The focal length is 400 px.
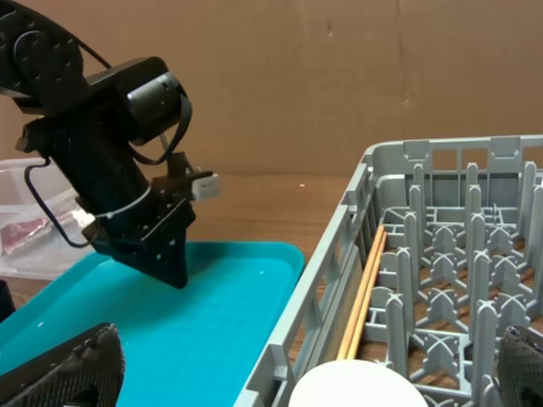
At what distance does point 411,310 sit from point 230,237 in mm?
293

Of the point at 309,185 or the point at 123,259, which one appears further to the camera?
the point at 309,185

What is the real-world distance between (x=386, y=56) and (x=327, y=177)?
0.21 meters

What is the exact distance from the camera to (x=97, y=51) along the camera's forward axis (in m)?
0.76

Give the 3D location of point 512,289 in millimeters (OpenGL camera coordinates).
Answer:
(210, -75, -324)

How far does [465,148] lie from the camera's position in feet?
1.38

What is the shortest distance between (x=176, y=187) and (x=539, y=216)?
1.128ft

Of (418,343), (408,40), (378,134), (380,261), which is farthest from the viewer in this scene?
(378,134)

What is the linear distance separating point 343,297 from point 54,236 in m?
0.38

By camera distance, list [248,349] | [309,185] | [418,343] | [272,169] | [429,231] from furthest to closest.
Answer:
[272,169] > [309,185] > [429,231] > [248,349] > [418,343]

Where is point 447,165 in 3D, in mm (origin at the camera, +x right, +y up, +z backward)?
(206, 44, -442)

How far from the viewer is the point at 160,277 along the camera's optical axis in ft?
1.38

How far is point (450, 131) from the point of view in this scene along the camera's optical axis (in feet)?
1.81

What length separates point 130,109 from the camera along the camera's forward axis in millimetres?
357

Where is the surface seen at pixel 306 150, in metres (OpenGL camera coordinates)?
(0.061, 0.091, -0.668)

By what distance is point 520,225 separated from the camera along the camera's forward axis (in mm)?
385

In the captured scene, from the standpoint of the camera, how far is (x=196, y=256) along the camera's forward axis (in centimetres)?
51.0

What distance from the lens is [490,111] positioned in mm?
516

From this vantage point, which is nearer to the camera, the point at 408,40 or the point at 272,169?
the point at 408,40

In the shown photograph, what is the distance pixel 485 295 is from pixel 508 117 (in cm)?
34.8

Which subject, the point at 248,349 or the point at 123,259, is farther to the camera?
the point at 123,259

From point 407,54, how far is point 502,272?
1.102 feet

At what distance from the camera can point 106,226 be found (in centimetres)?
37.7
